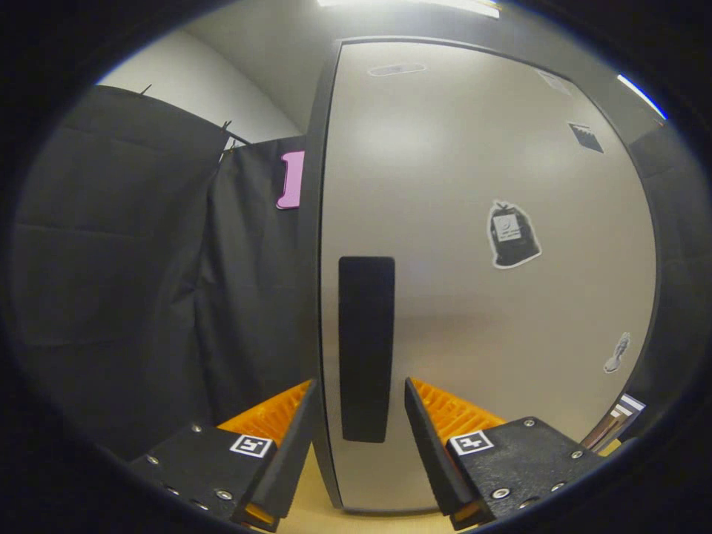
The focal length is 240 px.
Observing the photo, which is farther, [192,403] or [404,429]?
[192,403]

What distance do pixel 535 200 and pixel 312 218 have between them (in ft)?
0.52

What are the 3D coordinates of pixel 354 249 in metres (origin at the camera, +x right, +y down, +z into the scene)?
(-0.001, -0.012, 0.148)

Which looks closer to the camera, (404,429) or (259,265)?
(404,429)

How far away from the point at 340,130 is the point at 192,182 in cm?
119.0

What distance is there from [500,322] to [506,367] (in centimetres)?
4.1

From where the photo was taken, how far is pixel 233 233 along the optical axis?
3.411 feet

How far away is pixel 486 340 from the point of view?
13.7 cm

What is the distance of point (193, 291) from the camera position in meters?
0.93

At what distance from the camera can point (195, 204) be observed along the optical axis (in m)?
0.97

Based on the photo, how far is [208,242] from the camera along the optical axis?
39.97 inches

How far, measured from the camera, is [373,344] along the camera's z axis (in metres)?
0.14

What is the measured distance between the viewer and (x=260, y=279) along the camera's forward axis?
981 mm

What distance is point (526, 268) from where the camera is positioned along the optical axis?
0.444 ft

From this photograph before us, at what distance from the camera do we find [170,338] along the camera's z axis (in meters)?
0.76

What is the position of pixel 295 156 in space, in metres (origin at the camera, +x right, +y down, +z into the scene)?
(-0.284, -0.587, 1.000)

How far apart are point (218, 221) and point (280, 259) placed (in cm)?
41.0

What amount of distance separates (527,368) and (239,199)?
4.155 feet

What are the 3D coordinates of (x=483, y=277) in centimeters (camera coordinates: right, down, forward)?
(8.1, 0.7, 13.9)

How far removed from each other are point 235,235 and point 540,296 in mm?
1158

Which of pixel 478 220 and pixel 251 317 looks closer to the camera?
pixel 478 220
